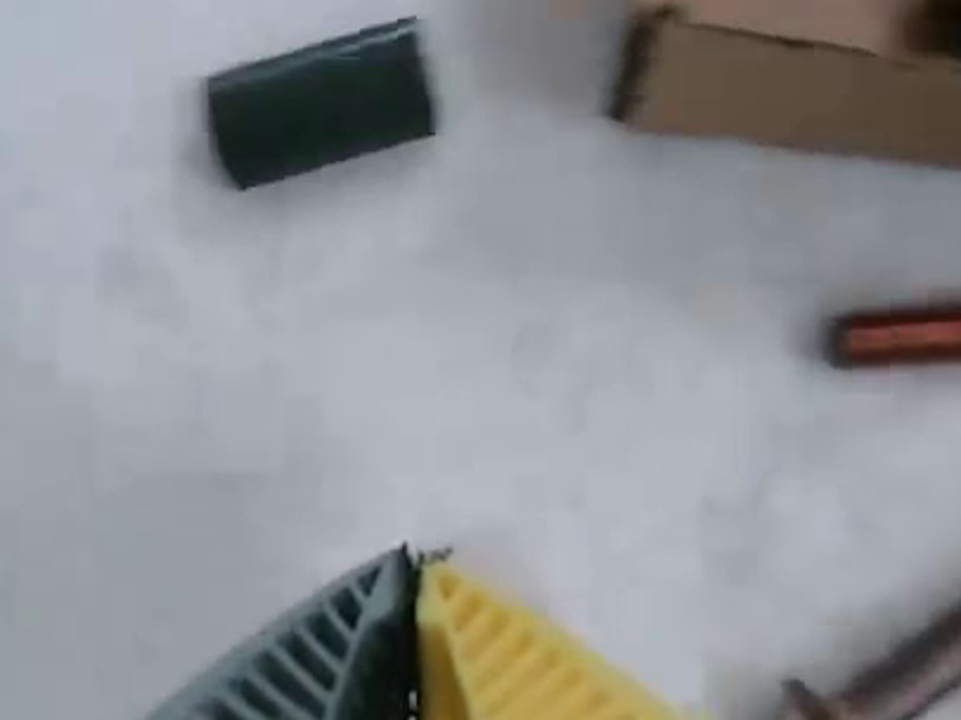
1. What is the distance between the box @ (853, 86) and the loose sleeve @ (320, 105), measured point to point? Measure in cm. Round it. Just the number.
7
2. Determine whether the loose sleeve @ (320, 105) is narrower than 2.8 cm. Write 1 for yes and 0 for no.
1
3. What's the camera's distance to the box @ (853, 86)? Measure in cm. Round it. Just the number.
14
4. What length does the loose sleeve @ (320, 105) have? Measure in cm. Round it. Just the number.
3
